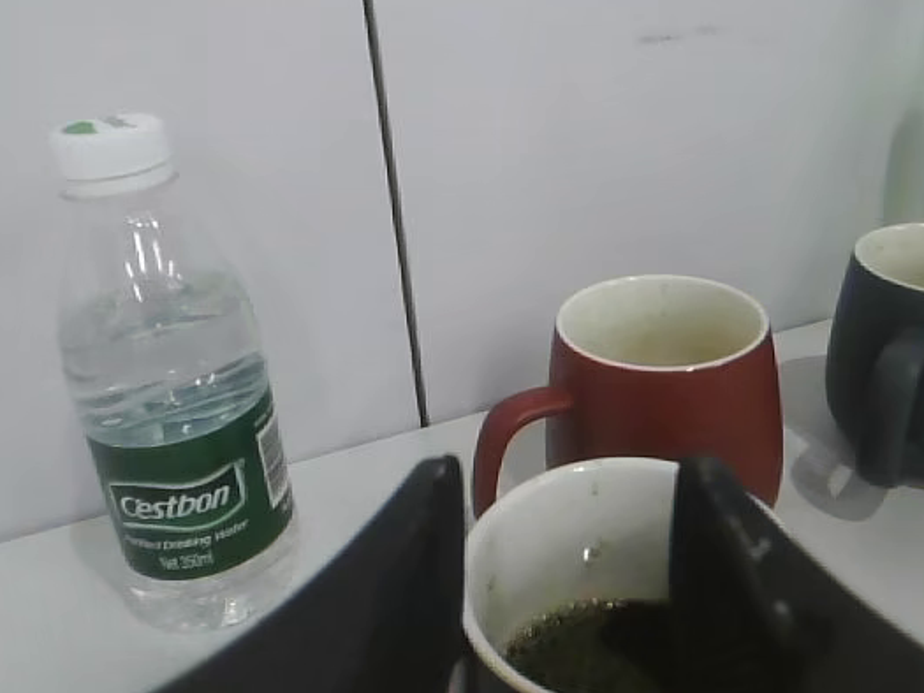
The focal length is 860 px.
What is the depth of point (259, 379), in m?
0.295
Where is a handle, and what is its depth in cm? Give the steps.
Location: (903, 361)
Edge pixels: (870, 483), (913, 329)
Size in pixels = sqrt((913 - 870)^2 + (483 - 329)^2) = 160 px
Physical size ≈ 6.0 cm
Depth = focal length * physical size / size in pixels = 860 * 6.0 / 160 = 32.2 cm
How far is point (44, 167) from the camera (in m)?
0.314
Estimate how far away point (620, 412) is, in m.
0.292
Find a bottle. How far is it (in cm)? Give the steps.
Location: (164, 364)
Edge pixels: (102, 119), (229, 624)
Size in pixels = sqrt((229 - 102)^2 + (624 - 119)^2) = 521 px
Physical size ≈ 17.5 cm
Depth = focal length * physical size / size in pixels = 860 * 17.5 / 521 = 28.9 cm
